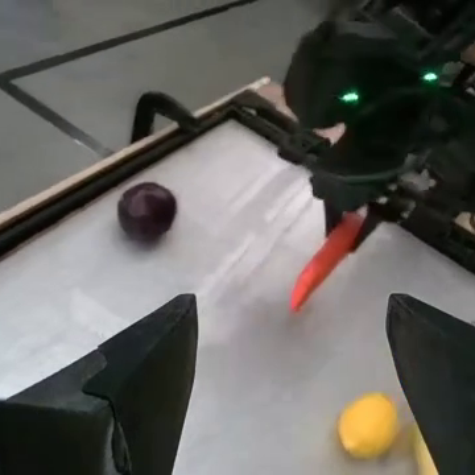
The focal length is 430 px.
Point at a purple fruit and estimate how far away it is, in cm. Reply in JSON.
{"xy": [148, 199], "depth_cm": 46.5}
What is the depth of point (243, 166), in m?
0.643
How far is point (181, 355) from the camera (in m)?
0.089
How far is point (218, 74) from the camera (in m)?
2.596
